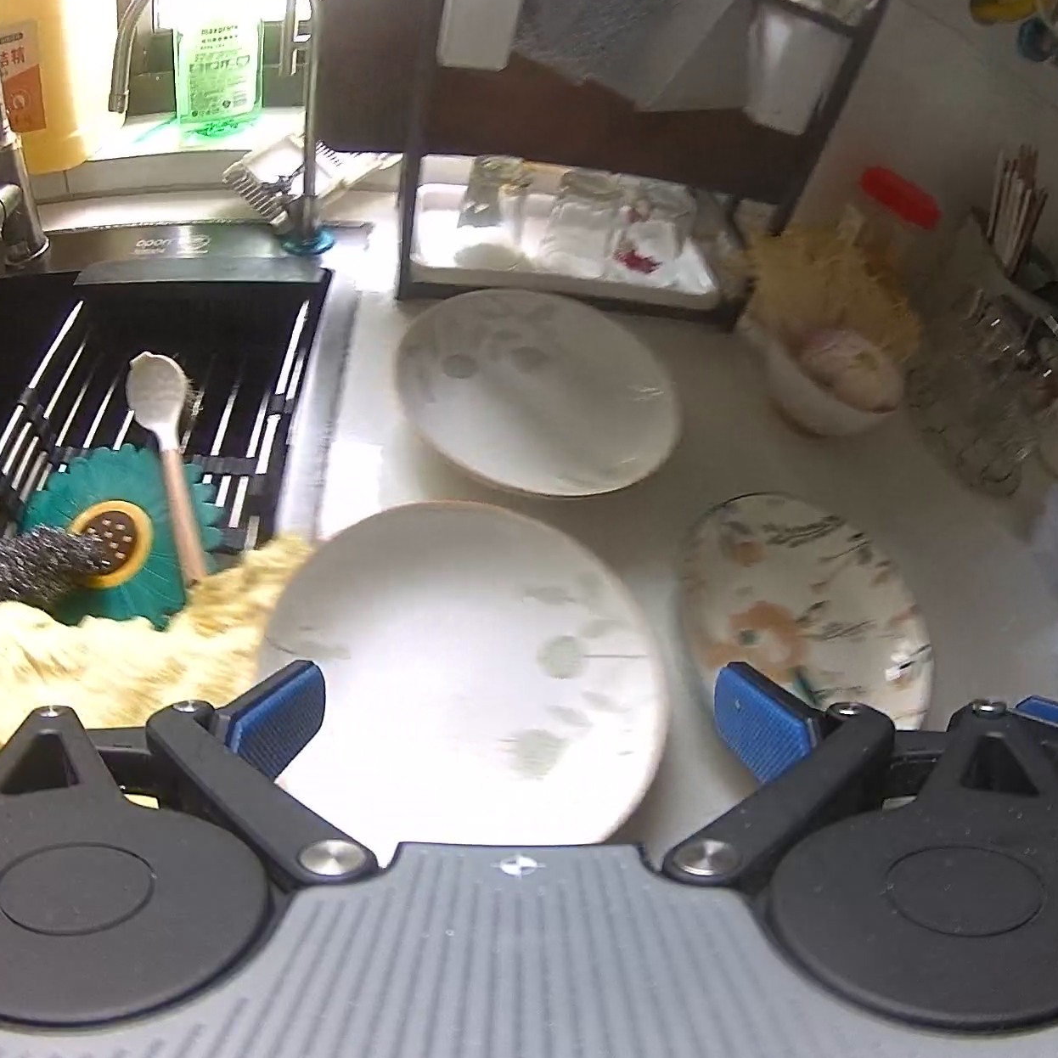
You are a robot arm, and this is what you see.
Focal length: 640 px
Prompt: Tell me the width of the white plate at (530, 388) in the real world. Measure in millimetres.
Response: That'd be about 182 millimetres.

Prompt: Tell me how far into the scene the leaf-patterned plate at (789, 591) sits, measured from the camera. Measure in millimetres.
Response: Roughly 372 millimetres from the viewpoint.

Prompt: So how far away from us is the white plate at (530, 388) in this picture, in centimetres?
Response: The camera is 43.0 centimetres from the white plate at (530, 388).

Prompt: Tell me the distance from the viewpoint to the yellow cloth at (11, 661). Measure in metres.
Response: 0.234 metres, roughly.

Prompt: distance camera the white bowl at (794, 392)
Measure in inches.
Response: Estimated at 17.0 inches.

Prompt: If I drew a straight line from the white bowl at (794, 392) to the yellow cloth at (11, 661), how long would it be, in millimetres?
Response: Just about 521 millimetres.

